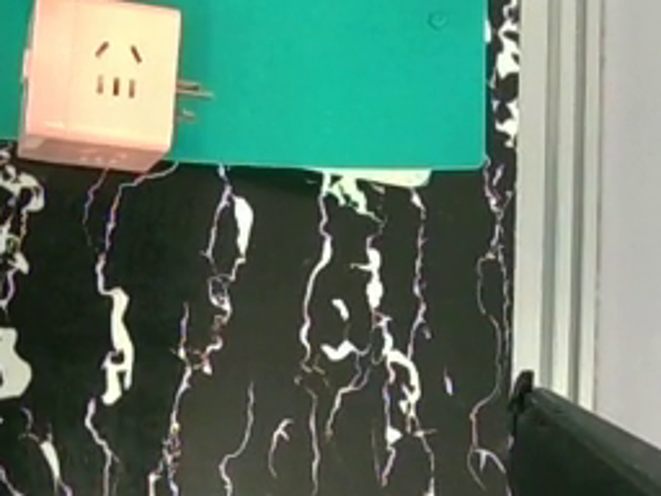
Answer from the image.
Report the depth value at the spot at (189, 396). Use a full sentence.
The distance between the camera and the spot at (189, 396) comes out to 46.4cm.
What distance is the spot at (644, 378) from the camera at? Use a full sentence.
The photo places the spot at (644, 378) at a depth of 56.7cm.
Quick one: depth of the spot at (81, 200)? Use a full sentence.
The spot at (81, 200) is at a depth of 45.2cm.
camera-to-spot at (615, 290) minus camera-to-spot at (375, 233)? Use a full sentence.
The spot at (615, 290) is more remote from the camera than the spot at (375, 233) by 8.5cm.
